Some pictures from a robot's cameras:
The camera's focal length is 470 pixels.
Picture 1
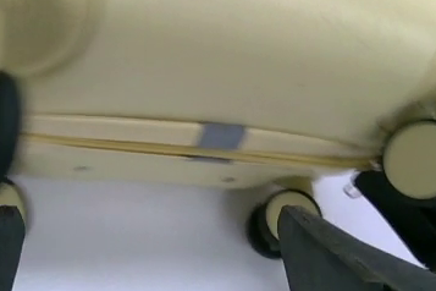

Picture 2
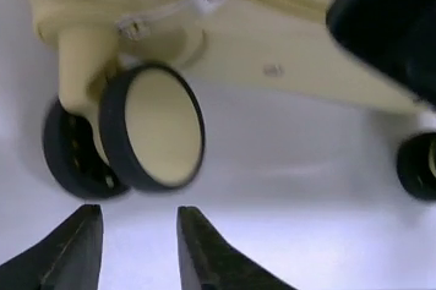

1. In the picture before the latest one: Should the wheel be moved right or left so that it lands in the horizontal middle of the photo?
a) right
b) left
b)
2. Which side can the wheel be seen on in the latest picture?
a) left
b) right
a)
